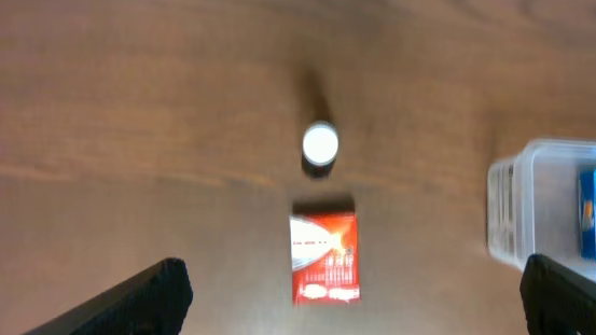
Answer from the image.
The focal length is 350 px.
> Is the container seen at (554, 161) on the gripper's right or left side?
right
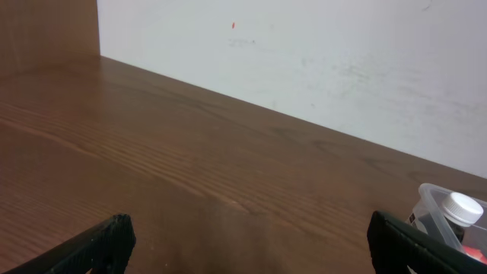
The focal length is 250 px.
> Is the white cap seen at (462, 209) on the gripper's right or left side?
right
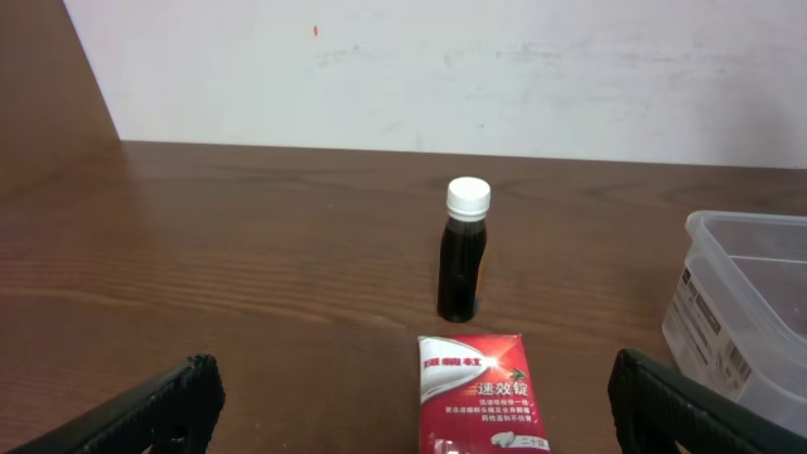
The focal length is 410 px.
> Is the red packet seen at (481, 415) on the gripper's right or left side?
right
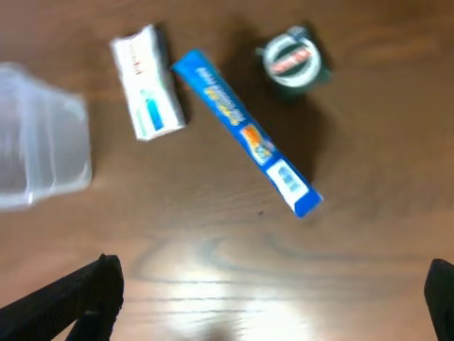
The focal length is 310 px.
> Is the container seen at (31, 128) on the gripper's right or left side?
left
